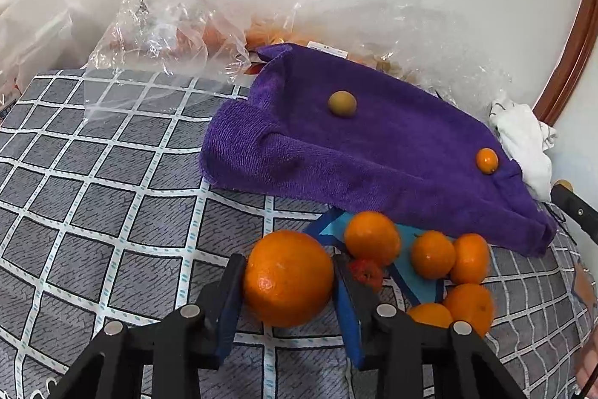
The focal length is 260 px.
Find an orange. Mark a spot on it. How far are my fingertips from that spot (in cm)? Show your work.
Where the fingertips would meet: pixel (286, 262), depth: about 13.1 cm
Orange: pixel (289, 278), depth: about 9.4 cm
Forward = object depth - fingertip depth = 9.4 - 13.1 = -3.7 cm
Right of the fingertips: about 0.1 cm
Down from the fingertips: about -0.3 cm
Total distance = sqrt(forward^2 + right^2 + down^2) = sqrt((-3.7)^2 + 0.1^2 + (-0.3)^2) = 3.7 cm
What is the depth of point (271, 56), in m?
0.25
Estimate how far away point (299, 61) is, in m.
0.28
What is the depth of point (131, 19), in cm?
20.4
